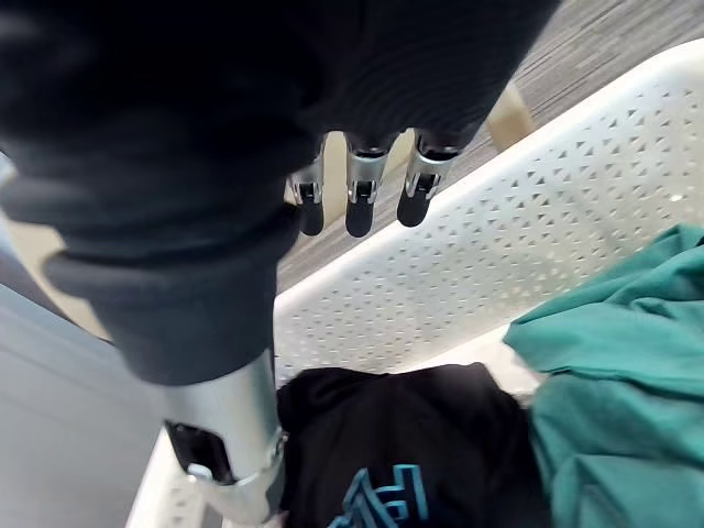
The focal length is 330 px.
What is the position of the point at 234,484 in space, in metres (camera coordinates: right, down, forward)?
(-0.025, 0.048, 0.076)

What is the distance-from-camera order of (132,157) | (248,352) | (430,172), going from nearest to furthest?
(132,157) → (248,352) → (430,172)

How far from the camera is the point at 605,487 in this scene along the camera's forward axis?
13.1cm

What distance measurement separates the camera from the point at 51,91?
36 millimetres

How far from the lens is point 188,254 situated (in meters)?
0.050

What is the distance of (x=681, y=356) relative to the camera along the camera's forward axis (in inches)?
5.55

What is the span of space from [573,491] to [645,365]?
0.209 feet

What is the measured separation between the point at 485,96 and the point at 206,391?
0.258 feet

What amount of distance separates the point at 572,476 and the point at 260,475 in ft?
0.477

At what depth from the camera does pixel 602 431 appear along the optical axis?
14.8 centimetres

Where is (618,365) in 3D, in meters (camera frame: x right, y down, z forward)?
(0.127, 0.041, 0.152)

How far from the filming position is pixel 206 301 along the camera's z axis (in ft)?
0.174

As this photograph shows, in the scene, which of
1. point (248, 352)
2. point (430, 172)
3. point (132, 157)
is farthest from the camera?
point (430, 172)

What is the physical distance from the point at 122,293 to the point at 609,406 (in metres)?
0.187

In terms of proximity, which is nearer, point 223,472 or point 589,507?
point 223,472

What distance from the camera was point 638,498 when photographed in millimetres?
123

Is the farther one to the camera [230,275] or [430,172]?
[430,172]

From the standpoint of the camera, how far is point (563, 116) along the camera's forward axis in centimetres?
18.8

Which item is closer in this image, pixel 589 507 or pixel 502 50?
pixel 502 50

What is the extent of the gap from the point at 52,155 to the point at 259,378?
4.9cm

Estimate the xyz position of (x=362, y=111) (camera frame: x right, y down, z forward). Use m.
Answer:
(0.004, -0.032, 0.064)

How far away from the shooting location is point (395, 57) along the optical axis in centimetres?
5.3

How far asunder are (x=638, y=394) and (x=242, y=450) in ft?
0.539
